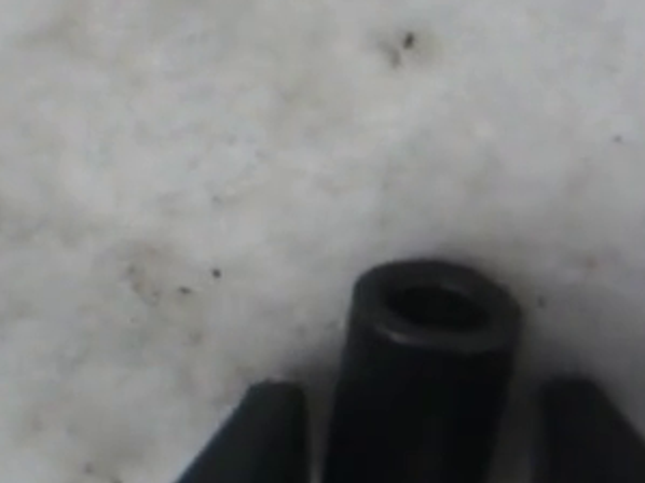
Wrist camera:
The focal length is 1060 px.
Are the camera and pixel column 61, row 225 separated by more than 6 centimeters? Yes
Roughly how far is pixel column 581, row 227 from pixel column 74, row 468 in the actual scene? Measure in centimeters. Best guess: 7 centimeters.
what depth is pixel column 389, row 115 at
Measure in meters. Close to 0.11 meters.
